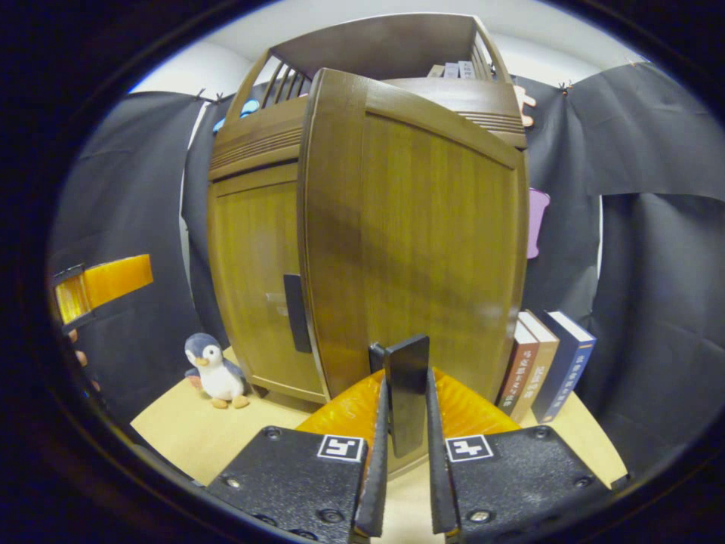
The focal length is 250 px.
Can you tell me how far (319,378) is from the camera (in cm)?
44.5

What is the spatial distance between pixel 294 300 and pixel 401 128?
0.999 ft

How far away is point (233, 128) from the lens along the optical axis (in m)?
0.350

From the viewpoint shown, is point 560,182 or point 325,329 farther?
point 560,182

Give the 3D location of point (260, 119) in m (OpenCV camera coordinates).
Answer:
(-0.203, -0.309, 0.332)

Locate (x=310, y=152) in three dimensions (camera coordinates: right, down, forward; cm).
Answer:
(-3.0, -7.1, 11.2)

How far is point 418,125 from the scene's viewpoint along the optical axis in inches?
6.02

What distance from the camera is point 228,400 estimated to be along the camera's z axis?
52.3 centimetres

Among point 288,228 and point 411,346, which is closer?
point 411,346

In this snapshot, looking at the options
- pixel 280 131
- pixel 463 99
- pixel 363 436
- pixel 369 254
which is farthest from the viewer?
pixel 280 131

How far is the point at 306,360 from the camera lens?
43.5 centimetres

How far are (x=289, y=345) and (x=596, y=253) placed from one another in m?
1.199

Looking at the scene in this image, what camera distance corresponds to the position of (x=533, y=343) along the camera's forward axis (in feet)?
1.049

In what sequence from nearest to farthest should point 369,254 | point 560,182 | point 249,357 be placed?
point 369,254 → point 249,357 → point 560,182

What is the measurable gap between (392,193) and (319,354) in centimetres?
12.7

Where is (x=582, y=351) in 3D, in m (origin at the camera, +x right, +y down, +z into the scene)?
(0.384, 0.165, 0.277)

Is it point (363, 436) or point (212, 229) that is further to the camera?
point (212, 229)

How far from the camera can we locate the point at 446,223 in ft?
0.614

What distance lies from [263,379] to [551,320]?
681 mm

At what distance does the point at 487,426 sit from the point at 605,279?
107.6cm

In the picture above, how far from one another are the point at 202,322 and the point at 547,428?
4.254 feet

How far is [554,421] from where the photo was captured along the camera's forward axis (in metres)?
0.327

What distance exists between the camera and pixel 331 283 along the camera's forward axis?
13.5cm
